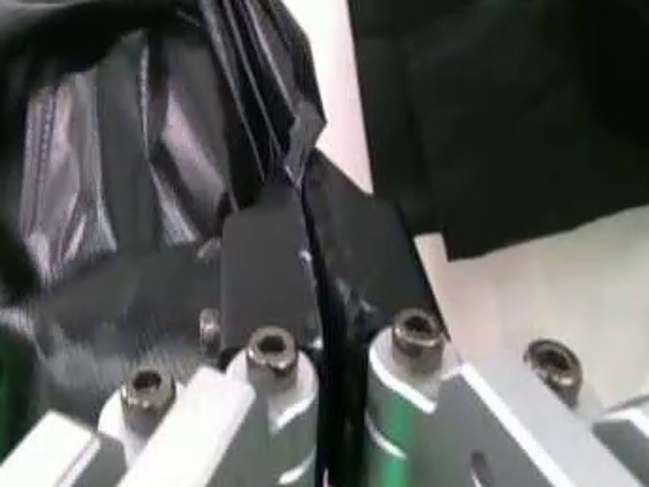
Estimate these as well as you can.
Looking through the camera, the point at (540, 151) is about 38.7 cm away.
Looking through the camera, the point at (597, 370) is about 49.2 cm away.
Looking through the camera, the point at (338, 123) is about 50.0 cm away.
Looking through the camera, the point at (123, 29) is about 14.9 cm away.
